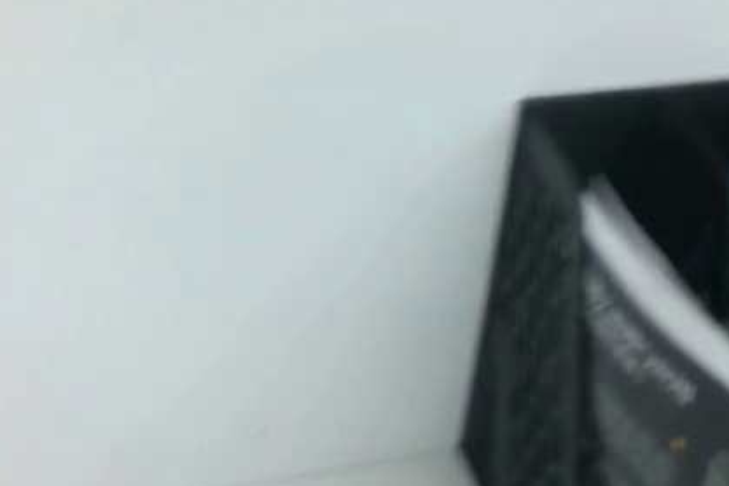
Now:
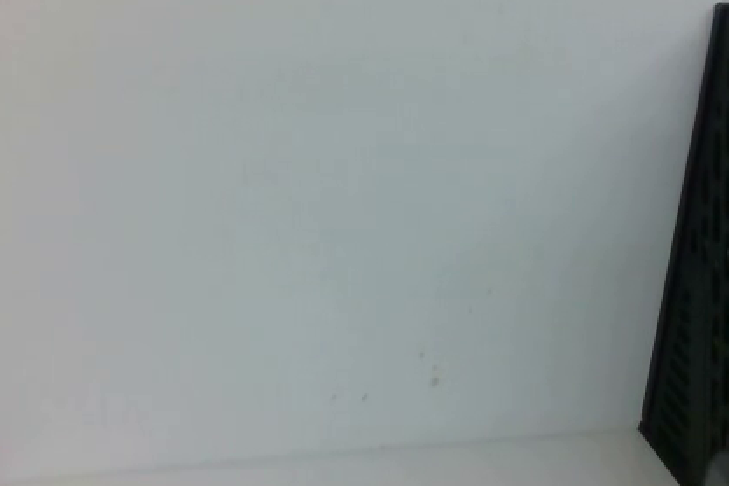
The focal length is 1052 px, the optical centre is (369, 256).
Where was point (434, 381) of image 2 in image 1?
[261, 426]
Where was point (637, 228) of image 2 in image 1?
[449, 289]
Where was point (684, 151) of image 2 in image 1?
[491, 224]
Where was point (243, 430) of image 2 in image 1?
[77, 482]
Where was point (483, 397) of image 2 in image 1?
[309, 434]
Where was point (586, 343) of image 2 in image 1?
[405, 384]
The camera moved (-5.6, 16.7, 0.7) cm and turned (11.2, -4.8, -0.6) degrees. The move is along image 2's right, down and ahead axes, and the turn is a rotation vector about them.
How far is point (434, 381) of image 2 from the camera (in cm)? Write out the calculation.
In image 1: (261, 426)
Lens distortion: small
With the camera's turn undone = (261, 426) rotated by (-11.2, 4.8, 0.6) degrees = (343, 645)
Shift in y = 645 − 381 = 264 px
Pixels from centre = 645 − 256 = 389 px
Depth = (focal length × move down − pixels from centre × move ahead) ÷ shift = (1052 × 16.7 − 389 × 0.7) ÷ 264 = (17568.4 − 272.3) ÷ 264 = 17296.1 ÷ 264 = 65.5 cm
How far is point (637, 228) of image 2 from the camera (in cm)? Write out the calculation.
In image 1: (449, 289)
Lens distortion: small
With the camera's turn undone = (449, 289) rotated by (-11.2, 4.8, 0.6) degrees = (541, 502)
Shift in y = 502 − 228 = 274 px
Pixels from centre = 502 − 256 = 246 px
Depth = (focal length × move down − pixels from centre × move ahead) ÷ shift = (1052 × 16.7 − 246 × 0.7) ÷ 274 = (17568.4 − 172.2) ÷ 274 = 17396.2 ÷ 274 = 63.5 cm
